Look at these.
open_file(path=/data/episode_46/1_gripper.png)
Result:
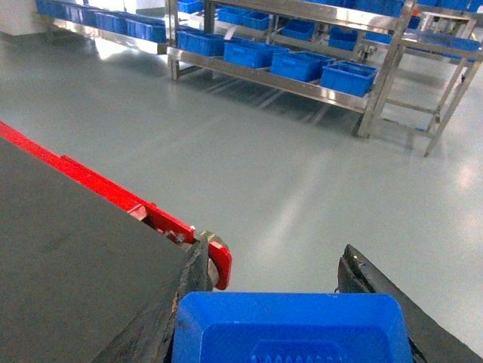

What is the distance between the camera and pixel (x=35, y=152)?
I'd estimate 59.5 centimetres.
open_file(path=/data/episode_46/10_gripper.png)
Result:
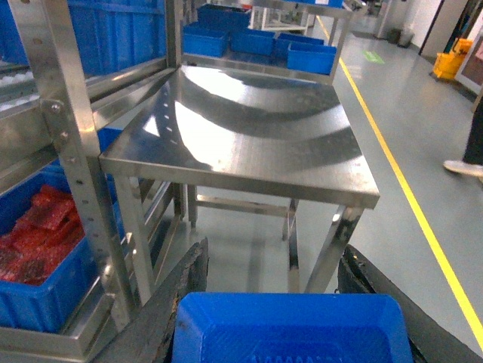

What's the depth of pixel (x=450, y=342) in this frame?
That's 6.3 centimetres.
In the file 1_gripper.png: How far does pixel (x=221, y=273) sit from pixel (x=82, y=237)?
It comes to 21.0 centimetres.
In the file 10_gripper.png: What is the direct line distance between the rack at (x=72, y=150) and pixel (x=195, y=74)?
I'd say 60.2 centimetres.
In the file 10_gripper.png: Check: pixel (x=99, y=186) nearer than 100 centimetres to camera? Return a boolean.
true
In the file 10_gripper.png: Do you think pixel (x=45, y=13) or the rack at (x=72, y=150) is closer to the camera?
It's pixel (x=45, y=13).
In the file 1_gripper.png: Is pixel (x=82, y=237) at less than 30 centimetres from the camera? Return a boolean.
false
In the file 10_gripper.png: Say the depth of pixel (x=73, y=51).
I'd estimate 45.7 centimetres.
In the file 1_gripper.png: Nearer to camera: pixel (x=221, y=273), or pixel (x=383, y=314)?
Pixel (x=383, y=314) is nearer.
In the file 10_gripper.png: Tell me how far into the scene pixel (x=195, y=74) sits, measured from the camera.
Somewhere near 102.3 centimetres.
